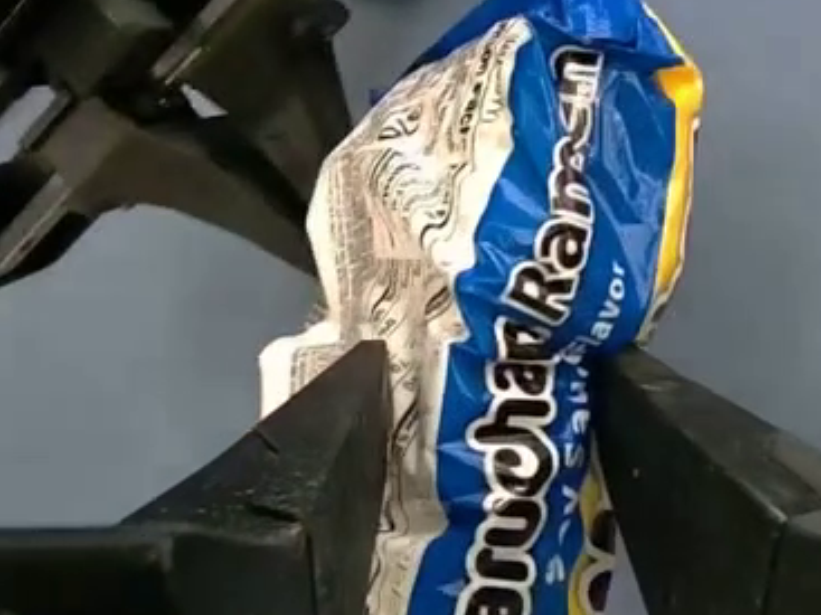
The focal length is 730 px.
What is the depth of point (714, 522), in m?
0.07
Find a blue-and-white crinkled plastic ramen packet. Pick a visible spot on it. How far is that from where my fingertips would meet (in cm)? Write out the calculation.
Where the fingertips would meet: pixel (509, 379), depth ≈ 10.9 cm
Blue-and-white crinkled plastic ramen packet: pixel (499, 336), depth ≈ 8.9 cm
Forward = object depth − fingertip depth = 8.9 − 10.9 = -2.0 cm
Right of the fingertips ≈ -0.3 cm
Down from the fingertips ≈ -0.9 cm
Total distance = √(forward² + right² + down²) = √((-2.0)² + (-0.3)² + (-0.9)²) = 2.2 cm
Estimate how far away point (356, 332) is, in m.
0.11
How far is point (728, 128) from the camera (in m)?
0.16
